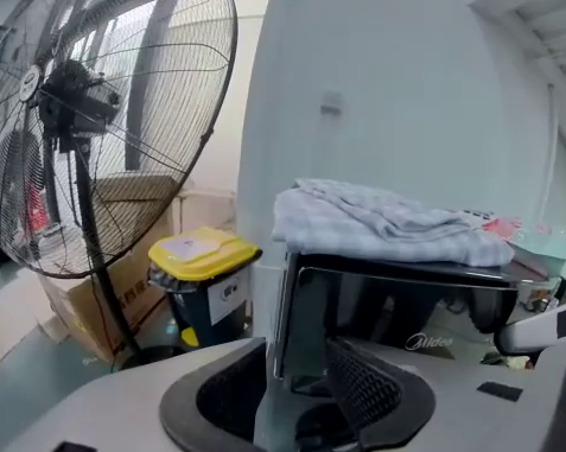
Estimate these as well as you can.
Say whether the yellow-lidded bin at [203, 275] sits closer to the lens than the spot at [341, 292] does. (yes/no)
No
